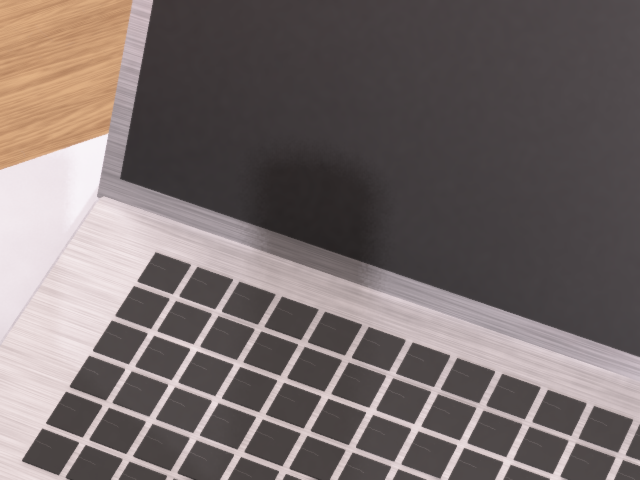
What is the distance between the camera and the point at 137,99? A rough figure will do. Use a full sentence.
=> The camera depth at the point at 137,99 is 101 cm.
What is the distance between the camera and the point at 185,116? A rough figure will do. Use a full sentence.
=> The camera depth at the point at 185,116 is 100 cm.
What is the distance between the camera and the point at 180,279? A rough figure will do. Use a full sentence.
=> The camera depth at the point at 180,279 is 100 cm.
What is the distance between the camera and the point at 301,155? A rough figure will do. Use a full sentence.
=> The camera depth at the point at 301,155 is 99 cm.
What is the distance between the camera and the point at 399,21? A rough figure will do. Use a full sentence.
=> The camera depth at the point at 399,21 is 96 cm.
